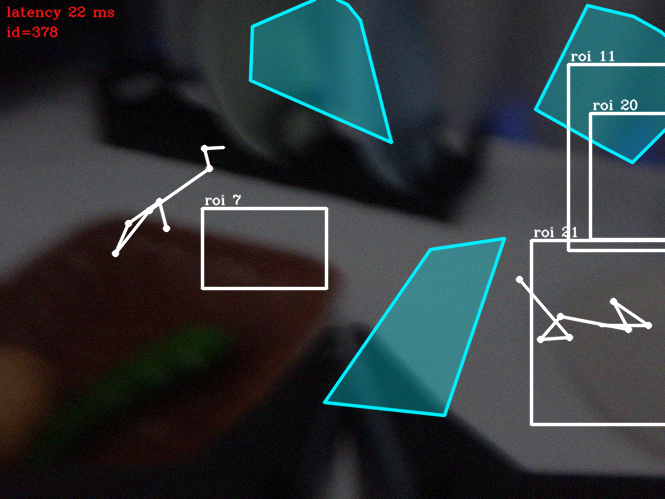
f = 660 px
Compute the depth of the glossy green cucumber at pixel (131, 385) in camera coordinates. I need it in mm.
roughly 375 millimeters
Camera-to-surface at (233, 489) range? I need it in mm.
roughly 58 millimeters
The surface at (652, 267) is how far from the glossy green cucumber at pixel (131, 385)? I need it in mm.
roughly 438 millimeters
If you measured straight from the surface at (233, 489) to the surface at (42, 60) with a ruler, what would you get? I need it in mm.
roughly 1061 millimeters
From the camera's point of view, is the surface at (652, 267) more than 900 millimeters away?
no
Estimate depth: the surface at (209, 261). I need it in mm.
roughly 461 millimeters
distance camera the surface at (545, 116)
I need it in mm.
roughly 775 millimeters
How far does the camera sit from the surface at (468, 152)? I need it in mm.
roughly 618 millimeters
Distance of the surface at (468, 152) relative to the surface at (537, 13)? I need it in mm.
roughly 237 millimeters
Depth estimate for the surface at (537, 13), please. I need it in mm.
roughly 736 millimeters
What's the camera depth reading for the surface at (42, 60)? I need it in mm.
roughly 982 millimeters
